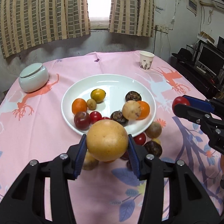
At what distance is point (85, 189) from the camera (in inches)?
6.26

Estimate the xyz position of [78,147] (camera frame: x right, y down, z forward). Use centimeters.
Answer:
(-3.0, 3.3, 9.1)

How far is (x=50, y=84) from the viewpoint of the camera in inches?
14.02

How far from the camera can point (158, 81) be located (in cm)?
40.3

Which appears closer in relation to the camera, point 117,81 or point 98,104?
point 98,104

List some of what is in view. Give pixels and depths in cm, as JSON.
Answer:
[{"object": "tan round fruit", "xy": [106, 140], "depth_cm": 9.5}]

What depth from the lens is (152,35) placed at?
0.802m

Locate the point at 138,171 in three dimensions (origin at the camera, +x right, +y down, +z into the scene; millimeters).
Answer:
(21, 45, 69)

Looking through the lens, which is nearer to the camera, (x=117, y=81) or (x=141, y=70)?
(x=117, y=81)

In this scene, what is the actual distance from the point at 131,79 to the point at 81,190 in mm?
348

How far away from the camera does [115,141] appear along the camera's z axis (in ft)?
0.317

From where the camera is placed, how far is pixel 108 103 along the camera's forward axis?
302mm

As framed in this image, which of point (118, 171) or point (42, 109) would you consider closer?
point (118, 171)

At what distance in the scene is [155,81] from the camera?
39.9cm

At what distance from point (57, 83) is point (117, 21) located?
0.789 meters

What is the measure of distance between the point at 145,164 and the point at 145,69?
0.468 meters

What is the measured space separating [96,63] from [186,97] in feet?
1.426

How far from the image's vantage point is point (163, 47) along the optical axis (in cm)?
102.5
